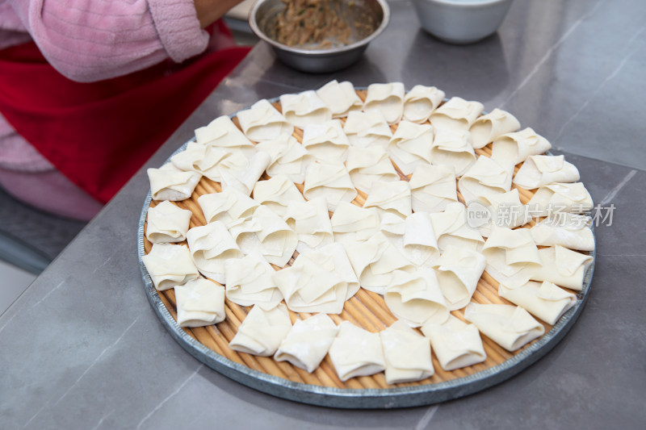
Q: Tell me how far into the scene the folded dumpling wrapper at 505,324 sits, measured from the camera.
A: 76cm
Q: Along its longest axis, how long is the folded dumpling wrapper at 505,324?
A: 7cm
